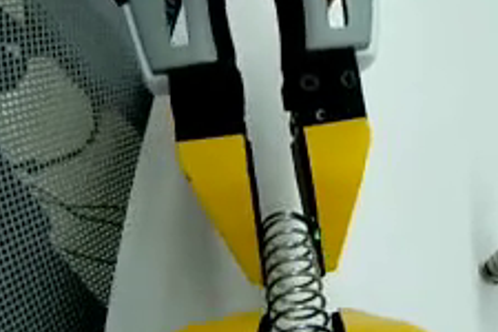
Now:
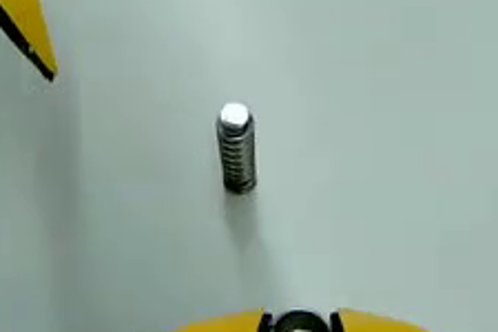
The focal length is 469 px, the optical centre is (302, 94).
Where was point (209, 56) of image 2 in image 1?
[467, 138]
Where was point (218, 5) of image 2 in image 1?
[473, 85]
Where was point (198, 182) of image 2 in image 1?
[455, 263]
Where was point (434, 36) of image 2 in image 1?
out of view
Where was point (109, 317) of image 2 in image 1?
out of view
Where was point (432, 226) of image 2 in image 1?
out of view
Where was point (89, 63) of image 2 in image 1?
hidden
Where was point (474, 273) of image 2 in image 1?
out of view
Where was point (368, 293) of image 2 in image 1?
out of view
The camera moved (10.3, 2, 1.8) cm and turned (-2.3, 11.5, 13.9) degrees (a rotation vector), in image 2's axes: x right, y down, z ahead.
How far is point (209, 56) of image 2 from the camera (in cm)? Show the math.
Same point in image 1: (467, 138)
Lens distortion: too large to triangulate
Estimated depth ≈ 27.3 cm
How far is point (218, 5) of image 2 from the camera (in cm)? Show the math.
Same point in image 1: (473, 85)
Lens distortion: too large to triangulate
Estimated depth ≈ 30.0 cm
